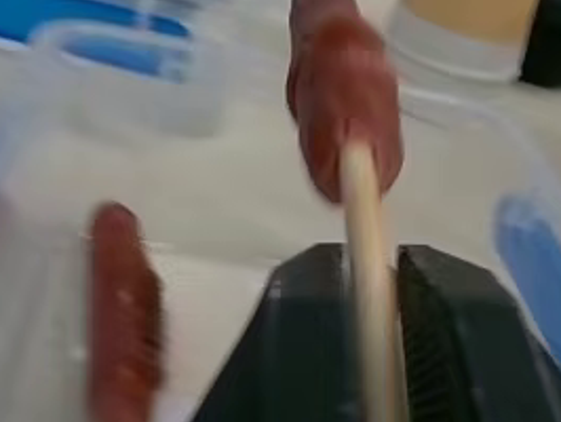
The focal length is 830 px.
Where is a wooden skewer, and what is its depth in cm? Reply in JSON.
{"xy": [368, 264], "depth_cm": 9.3}
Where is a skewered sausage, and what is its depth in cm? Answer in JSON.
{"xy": [344, 112], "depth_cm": 12.2}
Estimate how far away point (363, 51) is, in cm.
13.0
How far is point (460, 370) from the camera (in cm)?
6.7
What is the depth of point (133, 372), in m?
0.192
